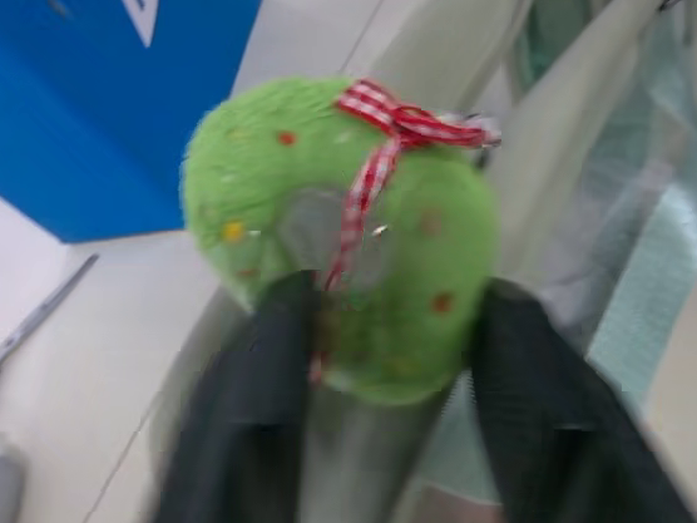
Quick one: depth of the surface at <110, 222>? (Unit: cm) 37.1
Quick one: depth of the keychain seen at <341, 281>? (Unit: cm) 9.2
Quick one: depth of the surface at <482, 252>? (Unit: cm) 8.7
Quick one: depth of the surface at <456, 166>? (Unit: cm) 8.7
